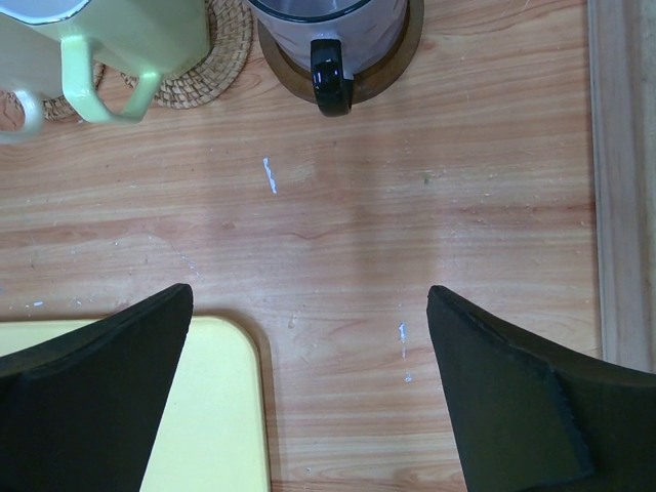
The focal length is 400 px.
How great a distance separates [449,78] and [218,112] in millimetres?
160

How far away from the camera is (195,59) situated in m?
0.264

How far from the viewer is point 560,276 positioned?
0.254 metres

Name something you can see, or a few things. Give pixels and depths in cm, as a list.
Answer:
- woven tan coaster (220,51): 27.8 cm
- dark brown coaster (394,56): 25.3 cm

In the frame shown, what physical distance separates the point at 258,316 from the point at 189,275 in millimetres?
61

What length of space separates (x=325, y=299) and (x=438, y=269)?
80mm

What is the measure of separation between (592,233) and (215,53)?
0.913 feet

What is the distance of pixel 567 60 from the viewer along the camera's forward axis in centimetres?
24.6

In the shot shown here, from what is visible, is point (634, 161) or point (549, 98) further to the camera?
point (549, 98)

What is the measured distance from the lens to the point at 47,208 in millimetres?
313

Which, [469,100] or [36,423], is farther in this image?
[469,100]

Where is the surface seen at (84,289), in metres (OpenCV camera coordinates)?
(-0.190, 0.036, 0.312)

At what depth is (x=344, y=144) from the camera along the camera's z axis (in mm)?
272

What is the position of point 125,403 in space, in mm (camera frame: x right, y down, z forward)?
(-51, 41, 101)

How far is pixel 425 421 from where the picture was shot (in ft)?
0.895

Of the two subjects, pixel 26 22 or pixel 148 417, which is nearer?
pixel 148 417

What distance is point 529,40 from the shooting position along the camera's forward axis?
0.249 meters

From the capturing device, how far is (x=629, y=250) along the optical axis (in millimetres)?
215
